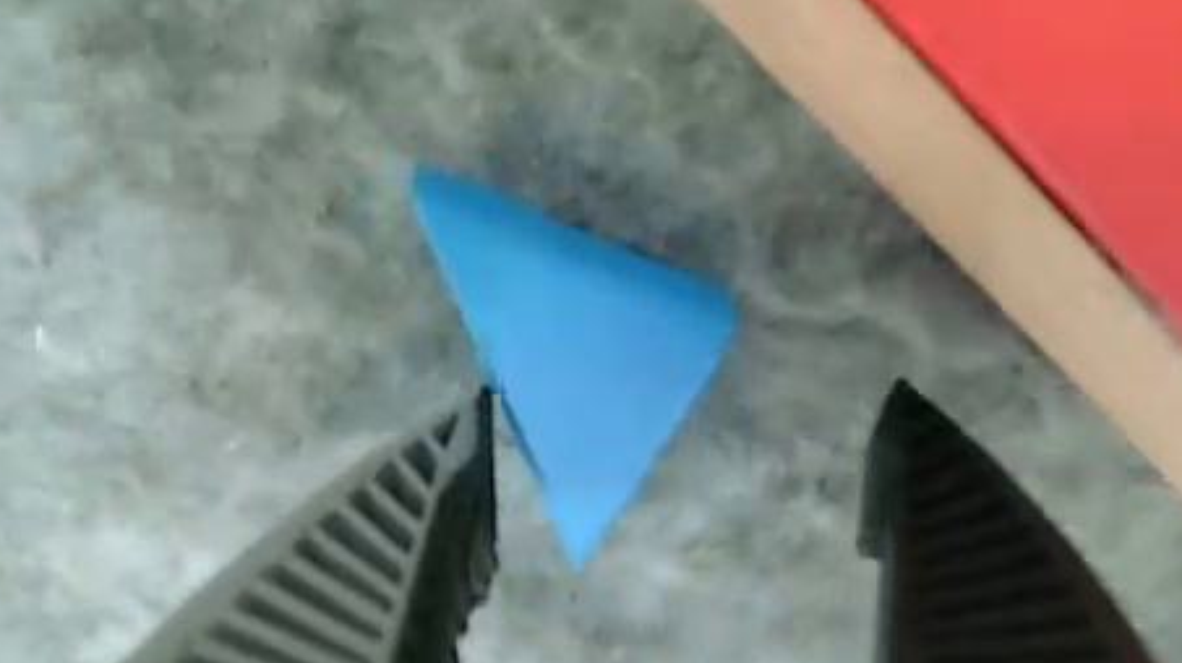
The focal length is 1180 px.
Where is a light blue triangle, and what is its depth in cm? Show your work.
Pixel: (572, 335)
Edges: (486, 373), (703, 276)
Size in the image = √((703 - 486)² + (373 - 276)²) = 238 px
Real size ≈ 2.2 cm
Distance = focal length · real size / size in the image = 1180 · 2.2 / 238 = 10.9 cm
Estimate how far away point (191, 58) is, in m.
0.108
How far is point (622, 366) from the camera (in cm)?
10.8
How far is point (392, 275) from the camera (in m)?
0.117
